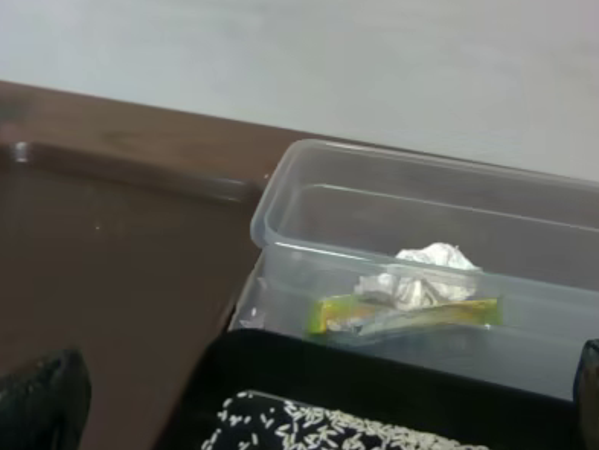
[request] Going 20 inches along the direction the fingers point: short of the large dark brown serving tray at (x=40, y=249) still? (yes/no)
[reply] No.
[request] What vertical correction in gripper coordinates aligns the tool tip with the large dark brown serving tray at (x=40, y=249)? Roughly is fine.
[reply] Down by 4 inches.
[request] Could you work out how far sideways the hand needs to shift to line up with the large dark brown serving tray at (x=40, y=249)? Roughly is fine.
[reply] Left by 8 inches.
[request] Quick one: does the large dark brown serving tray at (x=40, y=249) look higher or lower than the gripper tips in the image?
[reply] Higher.
